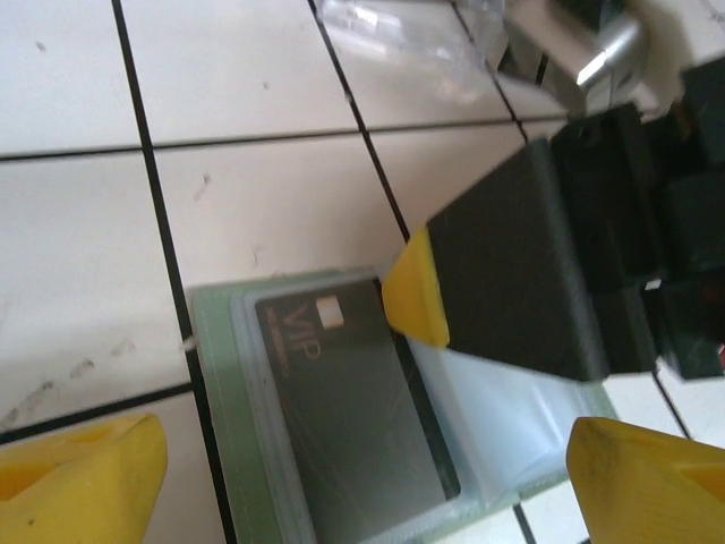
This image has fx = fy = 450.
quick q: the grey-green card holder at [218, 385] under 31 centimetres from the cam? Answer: Yep.
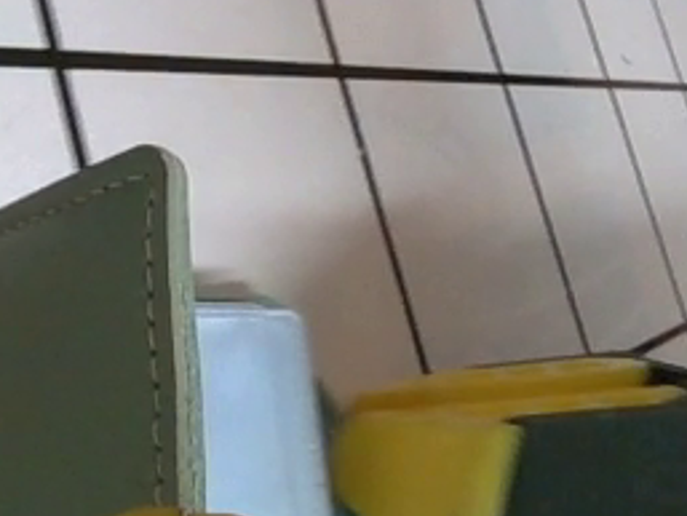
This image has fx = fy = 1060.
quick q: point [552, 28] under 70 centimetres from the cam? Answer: Yep.
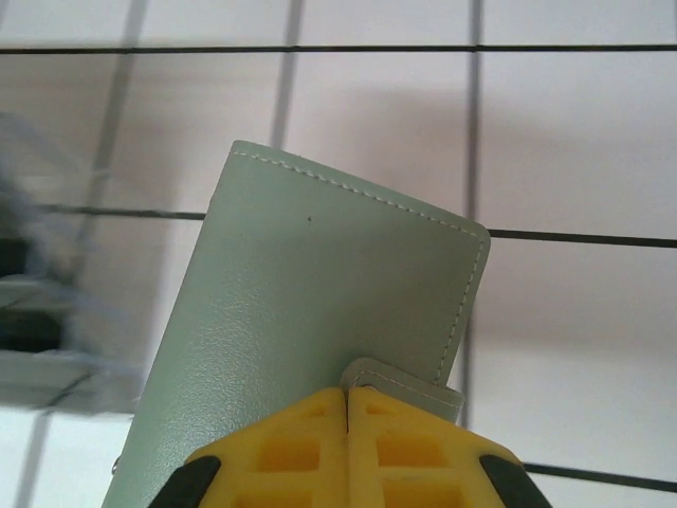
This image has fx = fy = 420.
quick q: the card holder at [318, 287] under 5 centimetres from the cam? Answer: Nope.
